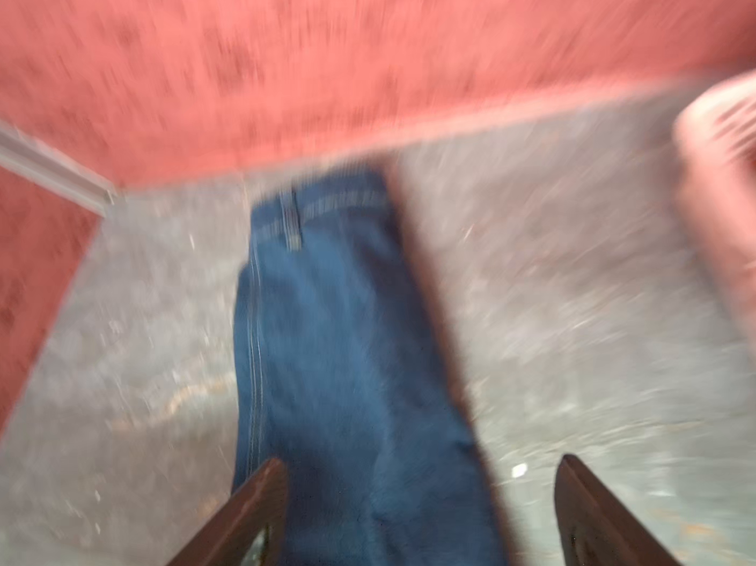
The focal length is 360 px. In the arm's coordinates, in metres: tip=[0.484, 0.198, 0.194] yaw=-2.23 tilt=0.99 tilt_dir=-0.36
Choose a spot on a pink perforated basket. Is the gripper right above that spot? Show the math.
Pink perforated basket: pixel (753, 271)
Spot straight below the gripper: (519, 468)
Error right in the picture ≈ 0.128 m
Error up in the picture ≈ 0.076 m
Picture right, in the arm's axes = (cos(yaw), sin(yaw)) = (cos(-2.23), sin(-2.23)) = (-0.612, -0.790)
Picture up, in the arm's axes = (-sin(yaw), cos(yaw)) = (0.790, -0.612)
Move = error right · picture right + error up · picture up = 0.128 · (-0.612, -0.790) + 0.076 · (0.790, -0.612) = (-0.018, -0.148) m
Goal = tip + move = (0.484, 0.198) + (-0.018, -0.148) = (0.466, 0.050) m
Length of the move = √((-0.018)² + (-0.148)²) = 0.149 m
Lined up (within 0.02 m)? 0.149 ≥ 0.02, so no
